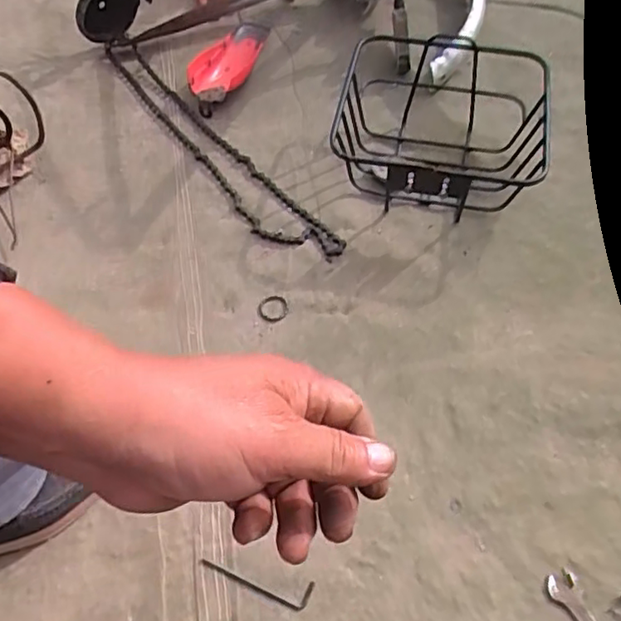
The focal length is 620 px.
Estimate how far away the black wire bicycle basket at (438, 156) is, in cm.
81.9
